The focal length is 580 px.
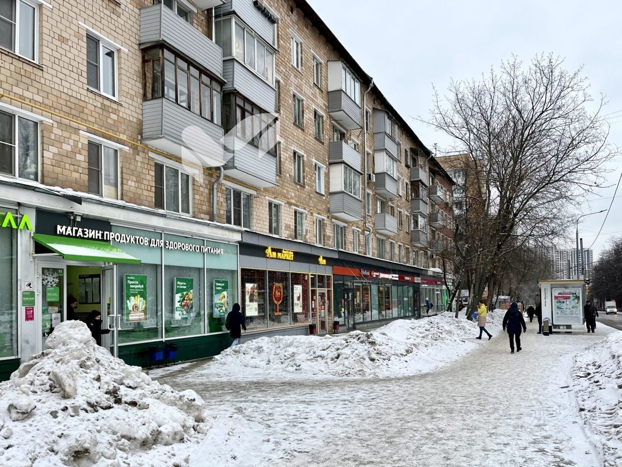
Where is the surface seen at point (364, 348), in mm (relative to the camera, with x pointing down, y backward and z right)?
(2876, -14502, 1344)

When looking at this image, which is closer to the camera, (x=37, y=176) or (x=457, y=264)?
(x=37, y=176)

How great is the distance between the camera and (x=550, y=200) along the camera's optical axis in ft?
98.7

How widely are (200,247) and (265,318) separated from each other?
501cm

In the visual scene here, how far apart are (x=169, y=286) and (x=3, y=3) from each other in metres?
7.97

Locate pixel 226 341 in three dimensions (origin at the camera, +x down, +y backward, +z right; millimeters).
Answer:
(3499, -18856, -2740)

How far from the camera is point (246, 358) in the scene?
15.3 m

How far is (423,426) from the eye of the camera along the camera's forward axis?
7751 millimetres

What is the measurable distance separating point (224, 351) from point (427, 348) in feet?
19.8

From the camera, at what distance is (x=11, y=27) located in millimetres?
12185

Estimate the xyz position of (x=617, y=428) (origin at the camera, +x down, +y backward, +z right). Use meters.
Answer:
(2.35, -6.95, 3.68)

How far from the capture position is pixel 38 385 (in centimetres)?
617

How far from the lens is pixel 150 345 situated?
15207mm

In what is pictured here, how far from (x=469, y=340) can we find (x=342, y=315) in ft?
24.4

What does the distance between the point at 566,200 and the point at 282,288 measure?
15.5 meters

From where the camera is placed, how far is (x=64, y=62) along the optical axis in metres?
13.3

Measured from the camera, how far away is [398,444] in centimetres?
680

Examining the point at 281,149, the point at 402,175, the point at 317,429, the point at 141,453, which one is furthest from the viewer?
the point at 402,175

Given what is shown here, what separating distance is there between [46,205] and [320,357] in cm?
708

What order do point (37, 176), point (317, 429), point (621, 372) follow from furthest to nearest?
point (37, 176) > point (621, 372) > point (317, 429)

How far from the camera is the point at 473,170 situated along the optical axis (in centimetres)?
3176

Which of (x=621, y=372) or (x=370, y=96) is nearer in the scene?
(x=621, y=372)

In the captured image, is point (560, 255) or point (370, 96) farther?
point (560, 255)
